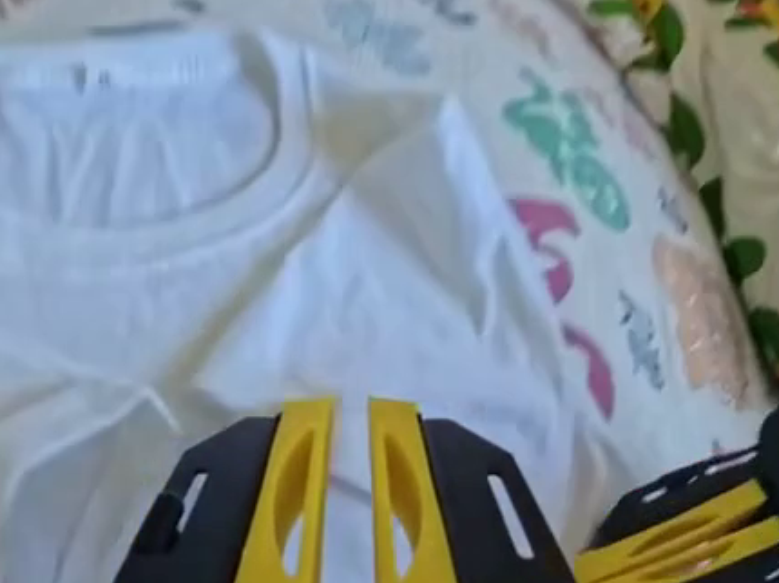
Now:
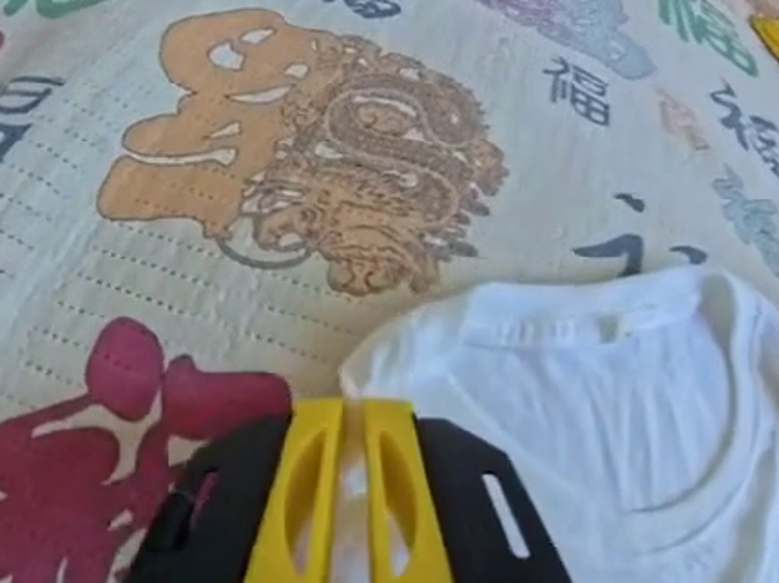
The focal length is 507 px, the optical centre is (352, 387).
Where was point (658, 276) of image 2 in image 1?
[173, 38]
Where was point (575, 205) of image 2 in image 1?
[115, 7]
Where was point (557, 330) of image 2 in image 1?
[33, 87]
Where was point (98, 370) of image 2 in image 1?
out of view
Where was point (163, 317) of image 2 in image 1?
out of view
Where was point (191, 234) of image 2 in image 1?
out of view
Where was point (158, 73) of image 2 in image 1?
out of view
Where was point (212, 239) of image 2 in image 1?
out of view
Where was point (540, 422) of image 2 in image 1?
out of view
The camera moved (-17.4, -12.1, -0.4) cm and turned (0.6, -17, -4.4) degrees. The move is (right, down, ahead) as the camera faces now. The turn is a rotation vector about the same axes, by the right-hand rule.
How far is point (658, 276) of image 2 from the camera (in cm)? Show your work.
Same point in image 1: (173, 38)
Lens distortion: too large to triangulate
Depth ≈ 23.3 cm
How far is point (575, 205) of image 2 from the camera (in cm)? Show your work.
Same point in image 1: (115, 7)
Lens distortion: too large to triangulate
Depth ≈ 25.5 cm
